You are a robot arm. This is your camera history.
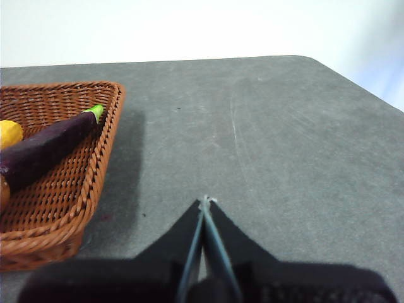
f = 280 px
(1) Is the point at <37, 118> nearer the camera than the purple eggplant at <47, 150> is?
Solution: No.
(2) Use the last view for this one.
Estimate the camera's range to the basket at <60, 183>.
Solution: I'd say 30.5 centimeters.
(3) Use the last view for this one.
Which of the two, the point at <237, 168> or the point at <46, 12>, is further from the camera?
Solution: The farther one is the point at <46, 12>.
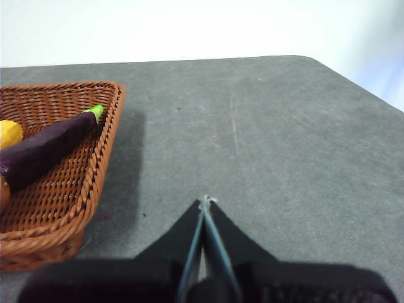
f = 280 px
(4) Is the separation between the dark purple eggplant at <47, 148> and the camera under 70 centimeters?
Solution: Yes.
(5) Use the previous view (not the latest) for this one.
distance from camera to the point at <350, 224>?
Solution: Somewhere near 27.8 centimeters.
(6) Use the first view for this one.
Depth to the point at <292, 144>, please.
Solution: It's 39.6 centimeters away.
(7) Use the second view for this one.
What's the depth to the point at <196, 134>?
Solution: Roughly 41.4 centimeters from the viewpoint.
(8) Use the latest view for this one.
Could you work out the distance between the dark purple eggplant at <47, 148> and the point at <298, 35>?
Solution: ~65.6 centimeters
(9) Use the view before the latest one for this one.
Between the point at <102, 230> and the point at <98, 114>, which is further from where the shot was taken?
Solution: It would be the point at <98, 114>.
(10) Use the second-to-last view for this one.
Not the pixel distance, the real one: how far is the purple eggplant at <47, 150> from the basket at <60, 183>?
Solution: I get 3.8 centimeters.
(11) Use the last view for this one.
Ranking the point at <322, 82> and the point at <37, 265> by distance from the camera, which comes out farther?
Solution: The point at <322, 82> is the more distant one.
